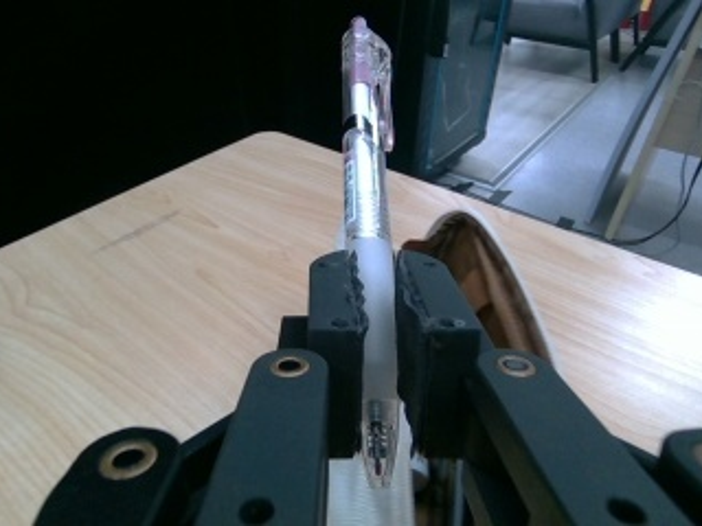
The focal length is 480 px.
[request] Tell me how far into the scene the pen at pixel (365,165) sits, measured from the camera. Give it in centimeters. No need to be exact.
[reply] 12cm
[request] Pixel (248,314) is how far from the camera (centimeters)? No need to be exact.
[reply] 35cm
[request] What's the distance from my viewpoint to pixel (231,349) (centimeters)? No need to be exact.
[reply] 32cm
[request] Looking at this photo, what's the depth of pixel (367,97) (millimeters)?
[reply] 144mm
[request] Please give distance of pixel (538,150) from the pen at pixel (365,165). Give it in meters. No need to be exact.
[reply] 2.17m
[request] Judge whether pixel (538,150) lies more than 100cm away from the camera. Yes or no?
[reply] Yes
